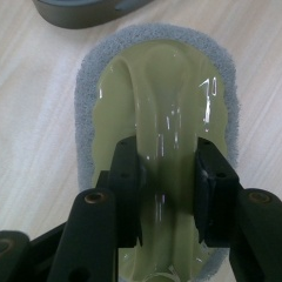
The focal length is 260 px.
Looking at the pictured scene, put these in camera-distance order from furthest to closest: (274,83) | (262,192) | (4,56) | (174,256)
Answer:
(274,83)
(4,56)
(174,256)
(262,192)

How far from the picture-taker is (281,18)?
196mm

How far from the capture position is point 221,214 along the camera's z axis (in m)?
0.08

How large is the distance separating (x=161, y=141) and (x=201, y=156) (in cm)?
1.5

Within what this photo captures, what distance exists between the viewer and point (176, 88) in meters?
0.09

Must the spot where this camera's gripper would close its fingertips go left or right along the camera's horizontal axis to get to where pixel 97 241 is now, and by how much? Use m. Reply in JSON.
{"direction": "left", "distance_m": 0.018}

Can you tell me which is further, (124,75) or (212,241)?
(124,75)

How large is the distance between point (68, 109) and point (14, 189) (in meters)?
0.07

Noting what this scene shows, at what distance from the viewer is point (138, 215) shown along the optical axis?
3.14 inches

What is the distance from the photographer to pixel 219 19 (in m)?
0.19

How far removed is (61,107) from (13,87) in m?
0.04

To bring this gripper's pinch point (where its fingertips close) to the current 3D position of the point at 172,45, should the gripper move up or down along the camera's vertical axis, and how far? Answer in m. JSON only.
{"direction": "up", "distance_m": 0.044}

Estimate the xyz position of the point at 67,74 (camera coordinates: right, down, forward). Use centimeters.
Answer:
(-5.2, -4.7, 18.1)

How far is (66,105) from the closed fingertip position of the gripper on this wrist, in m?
0.10

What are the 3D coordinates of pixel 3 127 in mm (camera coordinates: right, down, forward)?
(-98, -10, 179)

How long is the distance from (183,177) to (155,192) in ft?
0.04

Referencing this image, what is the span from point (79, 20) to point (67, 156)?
0.09 meters

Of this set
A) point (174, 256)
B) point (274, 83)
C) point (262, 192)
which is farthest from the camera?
point (274, 83)

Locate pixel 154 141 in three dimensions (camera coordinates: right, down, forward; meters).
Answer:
(0.005, 0.000, 0.092)

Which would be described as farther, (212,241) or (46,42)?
(46,42)

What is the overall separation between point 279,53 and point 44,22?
6.98 inches

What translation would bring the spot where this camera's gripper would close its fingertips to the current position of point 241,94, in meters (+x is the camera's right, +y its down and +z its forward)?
(0.070, -0.044, 0.086)

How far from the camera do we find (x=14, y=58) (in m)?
0.17

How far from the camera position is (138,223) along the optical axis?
81mm

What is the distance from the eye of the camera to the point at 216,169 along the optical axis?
82mm

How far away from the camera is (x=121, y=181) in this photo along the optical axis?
0.248 feet

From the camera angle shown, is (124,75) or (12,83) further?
(12,83)
